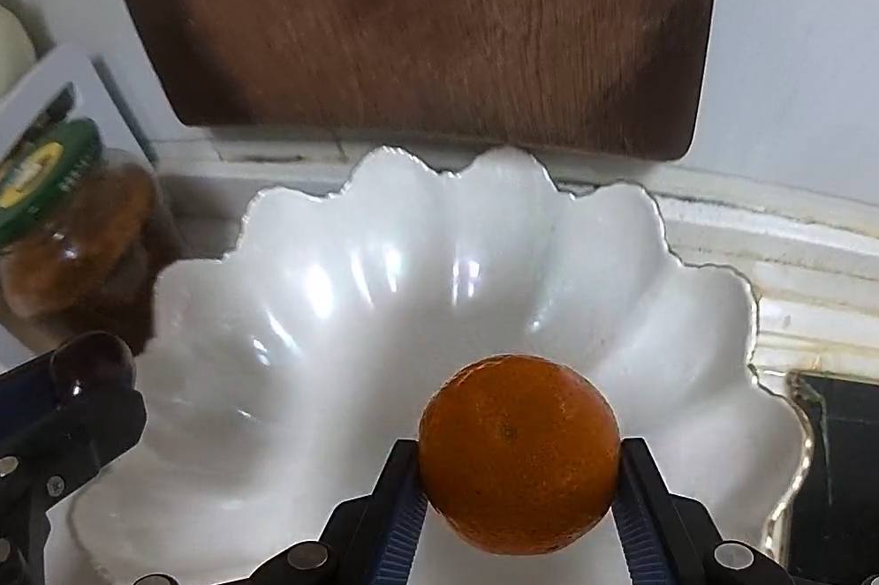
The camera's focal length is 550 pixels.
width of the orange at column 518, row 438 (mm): 40
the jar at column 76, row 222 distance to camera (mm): 180
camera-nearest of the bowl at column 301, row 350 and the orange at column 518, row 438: orange
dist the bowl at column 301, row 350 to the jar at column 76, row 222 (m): 0.130
